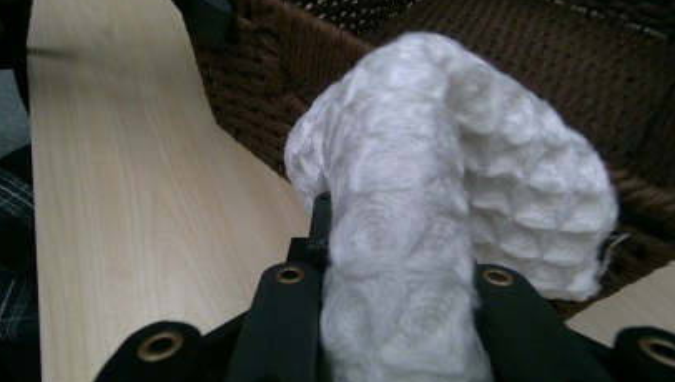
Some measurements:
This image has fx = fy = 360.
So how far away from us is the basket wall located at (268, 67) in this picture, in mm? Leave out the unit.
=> 183
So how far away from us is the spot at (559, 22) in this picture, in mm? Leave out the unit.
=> 380
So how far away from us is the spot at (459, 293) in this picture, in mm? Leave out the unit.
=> 63
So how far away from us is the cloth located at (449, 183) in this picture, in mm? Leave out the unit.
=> 74
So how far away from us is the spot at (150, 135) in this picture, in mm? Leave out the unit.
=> 269
